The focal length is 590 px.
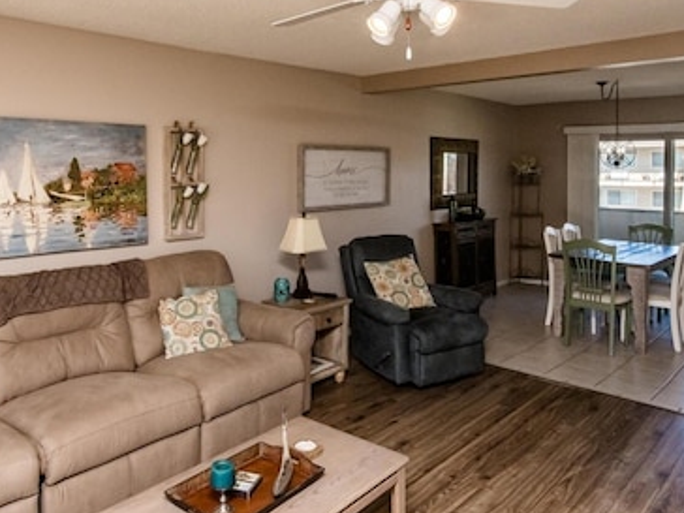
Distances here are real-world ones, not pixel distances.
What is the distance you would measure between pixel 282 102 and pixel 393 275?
1.64 m

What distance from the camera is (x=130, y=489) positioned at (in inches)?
106

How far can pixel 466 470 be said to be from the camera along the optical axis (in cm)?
324

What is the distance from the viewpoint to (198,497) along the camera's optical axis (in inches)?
83.2

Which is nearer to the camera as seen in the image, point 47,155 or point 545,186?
point 47,155

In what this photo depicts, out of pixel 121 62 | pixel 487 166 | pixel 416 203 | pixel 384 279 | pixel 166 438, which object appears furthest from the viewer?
pixel 487 166

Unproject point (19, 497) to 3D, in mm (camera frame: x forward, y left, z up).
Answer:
(2268, 1268, -940)

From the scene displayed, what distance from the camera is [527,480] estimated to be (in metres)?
3.19

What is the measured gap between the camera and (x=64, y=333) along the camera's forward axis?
3.08 m

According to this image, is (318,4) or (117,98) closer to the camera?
(318,4)

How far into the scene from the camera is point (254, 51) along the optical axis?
4066mm

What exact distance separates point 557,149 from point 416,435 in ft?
17.8

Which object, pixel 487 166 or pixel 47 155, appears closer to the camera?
pixel 47 155

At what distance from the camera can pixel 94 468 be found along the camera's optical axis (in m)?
2.52

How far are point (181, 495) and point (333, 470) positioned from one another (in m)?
0.58

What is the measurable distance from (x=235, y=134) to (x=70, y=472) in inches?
103

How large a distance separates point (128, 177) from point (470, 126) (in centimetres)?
469

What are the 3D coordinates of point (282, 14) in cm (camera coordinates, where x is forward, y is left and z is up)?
(309, 32, 131)

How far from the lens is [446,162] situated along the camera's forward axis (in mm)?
6755

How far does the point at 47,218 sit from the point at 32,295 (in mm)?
509

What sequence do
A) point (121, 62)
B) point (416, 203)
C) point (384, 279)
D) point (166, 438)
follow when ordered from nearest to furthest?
point (166, 438), point (121, 62), point (384, 279), point (416, 203)

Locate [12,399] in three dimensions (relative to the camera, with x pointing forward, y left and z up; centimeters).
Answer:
(272, 158, -68)

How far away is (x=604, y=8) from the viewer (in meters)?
3.16
